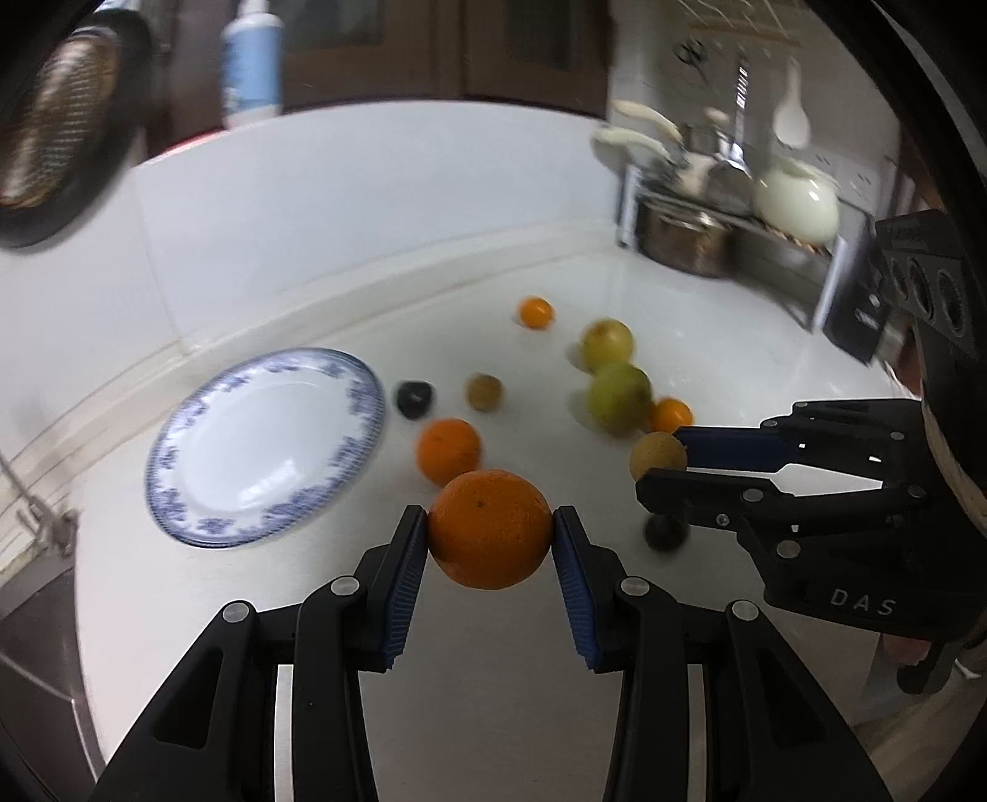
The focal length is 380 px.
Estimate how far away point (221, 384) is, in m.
0.306
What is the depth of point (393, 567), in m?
0.083
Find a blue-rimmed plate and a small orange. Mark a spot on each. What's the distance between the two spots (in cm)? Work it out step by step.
Blue-rimmed plate: at (262, 446), depth: about 25.7 cm
Small orange: at (488, 519), depth: about 10.8 cm
Offset in the image plane: about 17.6 cm
Depth offset = 25.7 - 10.8 = 14.9 cm
Total distance = sqrt(offset in the image plane^2 + depth offset^2) = sqrt(17.6^2 + 14.9^2) = 23.1 cm
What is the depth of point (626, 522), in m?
0.215
